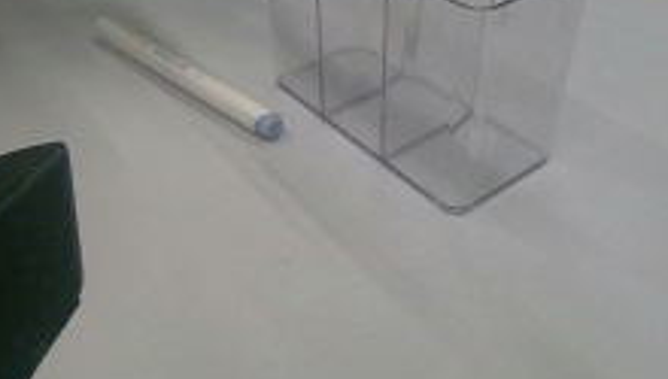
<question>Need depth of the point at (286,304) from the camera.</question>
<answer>223 mm</answer>
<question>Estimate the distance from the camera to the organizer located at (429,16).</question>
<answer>211 mm</answer>
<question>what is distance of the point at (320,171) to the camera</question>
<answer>275 mm</answer>
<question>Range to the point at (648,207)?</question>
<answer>256 mm</answer>
